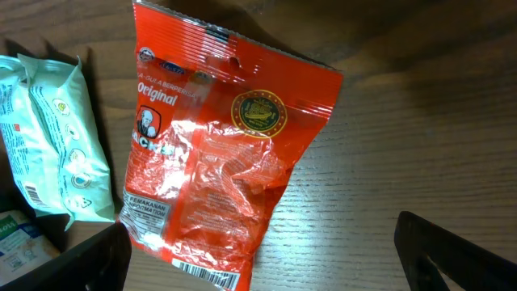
How far does the arm still need to advance before the fingertips are even with the packet at pixel (x=60, y=169)?
(1) 17.3 cm (2) 9.3 cm (3) 5.0 cm
2
How far does the arm still need to advance before the fingertips are even with the red snack bag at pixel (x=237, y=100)?
(1) 6.1 cm (2) 3.7 cm (3) 10.1 cm
1
For the red snack bag, give the up-or-down offset from the gripper's boresight in the wrist image.
(1) down: 3.5 cm (2) up: 3.5 cm
2
Does the packet at pixel (x=60, y=169) sit on the left-hand side of the gripper in this picture?
(1) No (2) Yes
2
